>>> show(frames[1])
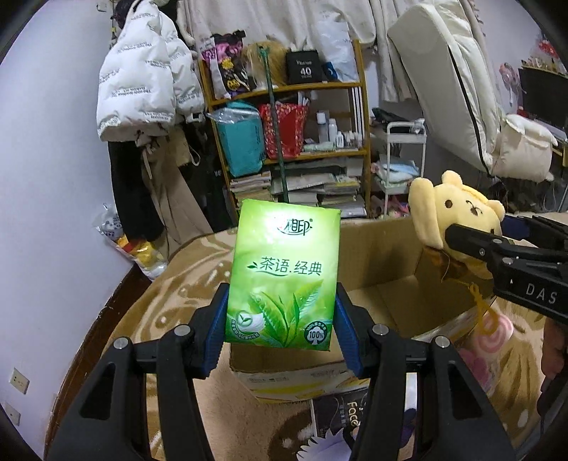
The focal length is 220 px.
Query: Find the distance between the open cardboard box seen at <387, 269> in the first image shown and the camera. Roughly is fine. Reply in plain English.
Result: Somewhere near 11 in.
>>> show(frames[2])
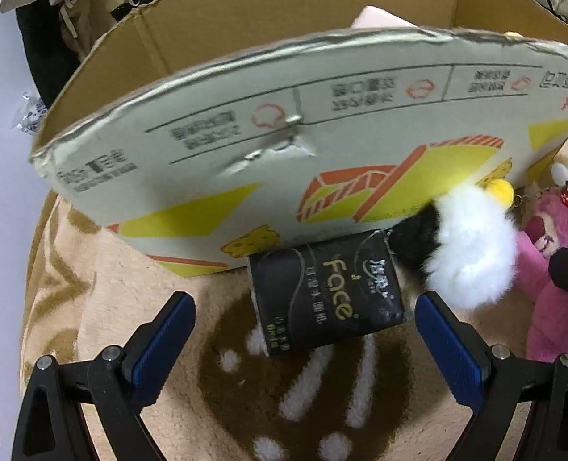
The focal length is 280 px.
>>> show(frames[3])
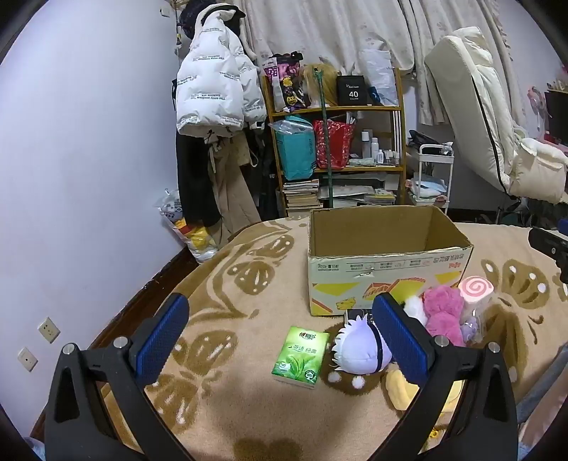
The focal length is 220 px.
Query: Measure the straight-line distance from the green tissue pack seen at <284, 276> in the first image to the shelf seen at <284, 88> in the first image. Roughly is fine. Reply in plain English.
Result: Close to 36 in.
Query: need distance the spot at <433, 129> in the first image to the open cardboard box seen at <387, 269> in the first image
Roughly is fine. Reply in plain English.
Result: Estimated: 38 in.
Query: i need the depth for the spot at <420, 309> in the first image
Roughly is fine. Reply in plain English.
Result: I'd say 9 in.
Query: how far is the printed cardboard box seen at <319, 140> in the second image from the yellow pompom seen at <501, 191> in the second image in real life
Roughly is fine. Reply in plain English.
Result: I get 4 in.
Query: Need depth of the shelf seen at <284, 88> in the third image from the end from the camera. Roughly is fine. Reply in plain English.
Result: It's roughly 30 in from the lens.
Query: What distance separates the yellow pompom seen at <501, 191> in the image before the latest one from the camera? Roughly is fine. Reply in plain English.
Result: It's roughly 4 in from the lens.
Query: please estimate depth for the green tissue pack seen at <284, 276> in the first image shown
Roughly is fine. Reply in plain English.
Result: It's roughly 4 in from the lens.
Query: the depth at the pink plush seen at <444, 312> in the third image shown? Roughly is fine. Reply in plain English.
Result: 8 in from the camera.
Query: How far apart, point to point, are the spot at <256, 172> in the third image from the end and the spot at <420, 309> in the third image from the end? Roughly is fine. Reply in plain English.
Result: Looks like 33 in.
